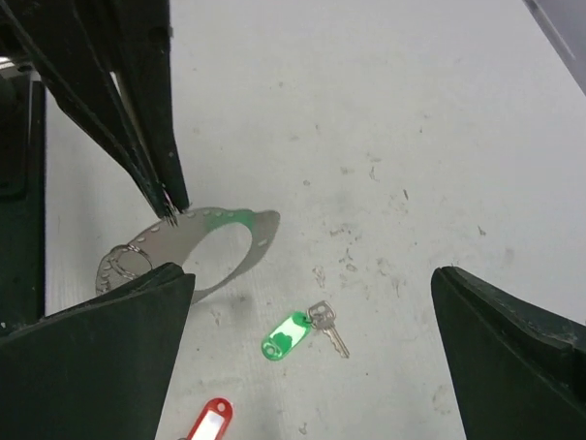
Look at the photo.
Would cropping away the right half of the photo leave the part of the curved silver plate at pixel 163,245 in it?
yes
If a hand at the photo's centre retreats from the curved silver plate at pixel 163,245, does it go right or left?
right
Rotate this picture by 180°. Which side is the red tag at pixel 208,429 on relative to the silver key at pixel 320,313, left or right?
right
